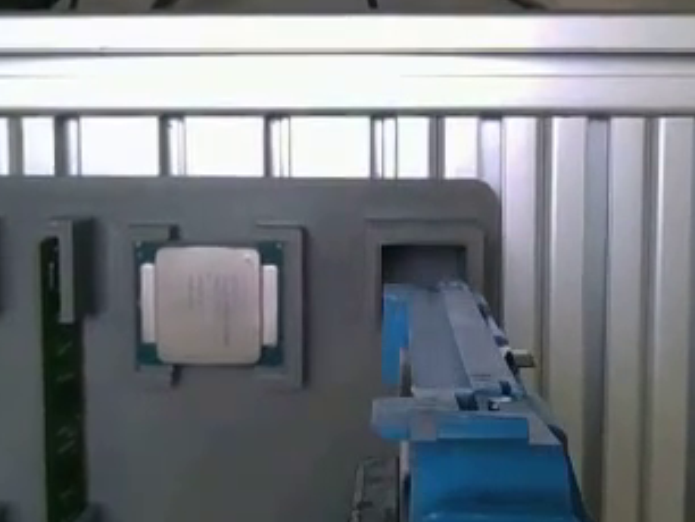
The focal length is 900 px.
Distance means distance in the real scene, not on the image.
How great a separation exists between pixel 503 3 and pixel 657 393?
836 millimetres

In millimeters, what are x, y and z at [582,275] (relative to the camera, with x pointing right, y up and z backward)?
(88, -5, -334)

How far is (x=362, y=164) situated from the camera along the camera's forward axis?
333mm

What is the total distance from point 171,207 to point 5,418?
0.322 feet

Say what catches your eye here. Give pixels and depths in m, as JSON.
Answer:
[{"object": "chip", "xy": [212, 305], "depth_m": 0.319}]

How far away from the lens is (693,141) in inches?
12.94

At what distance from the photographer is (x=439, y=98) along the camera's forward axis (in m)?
0.329

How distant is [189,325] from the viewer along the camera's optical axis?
32.0 cm

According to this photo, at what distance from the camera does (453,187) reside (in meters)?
0.326

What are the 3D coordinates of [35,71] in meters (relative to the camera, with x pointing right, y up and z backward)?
(-0.115, 0.070, -0.333)

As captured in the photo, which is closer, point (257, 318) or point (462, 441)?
point (462, 441)

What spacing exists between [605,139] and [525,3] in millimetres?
811

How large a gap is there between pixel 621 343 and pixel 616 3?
0.861 metres

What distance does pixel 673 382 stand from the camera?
0.337 metres

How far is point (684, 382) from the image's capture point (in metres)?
0.337

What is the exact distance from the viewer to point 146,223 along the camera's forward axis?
1.078ft

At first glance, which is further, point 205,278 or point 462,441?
point 205,278
